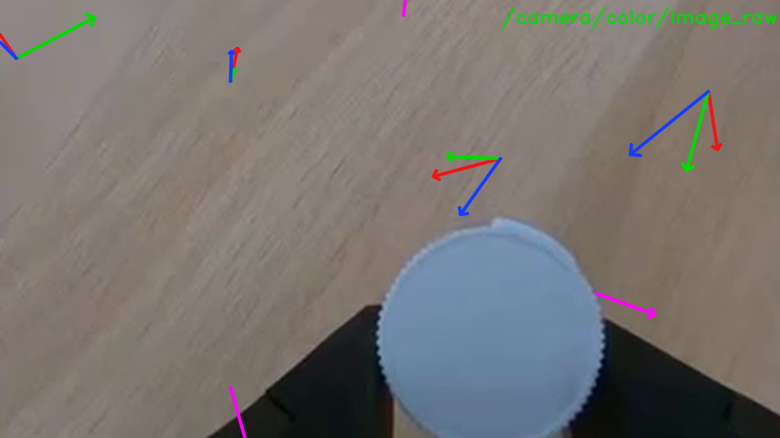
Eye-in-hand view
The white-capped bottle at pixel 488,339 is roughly 2.7 centimetres across.
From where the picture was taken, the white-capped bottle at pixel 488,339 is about 8.8 centimetres away.
